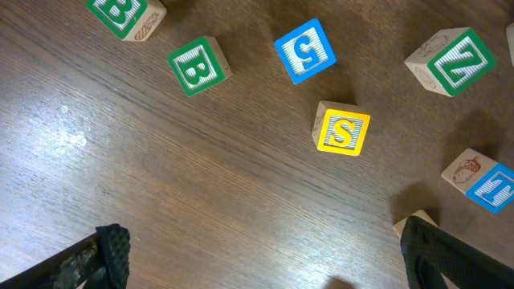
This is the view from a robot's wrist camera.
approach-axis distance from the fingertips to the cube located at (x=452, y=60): 0.09 m
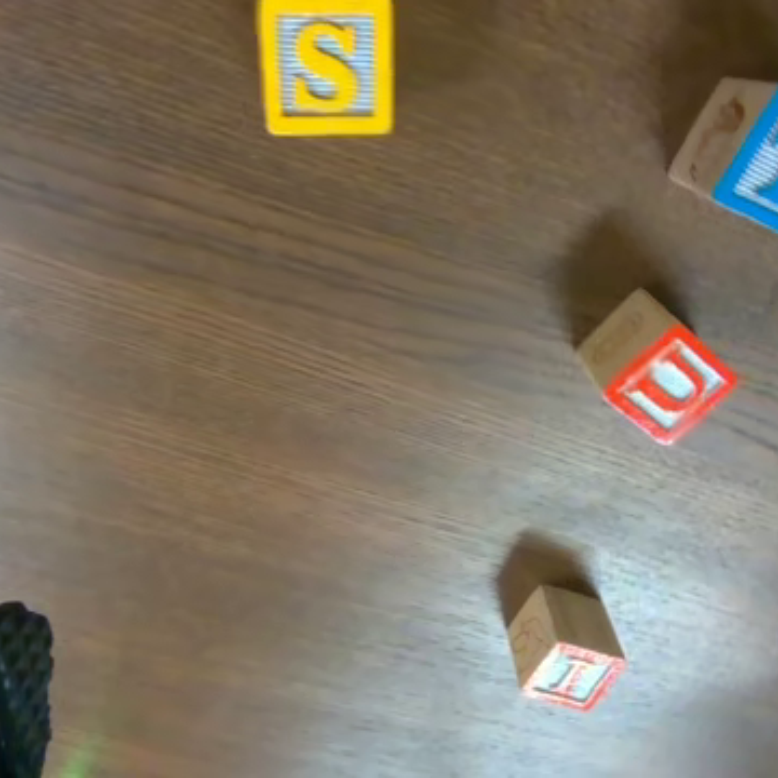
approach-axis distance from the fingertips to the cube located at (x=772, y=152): 0.11 m
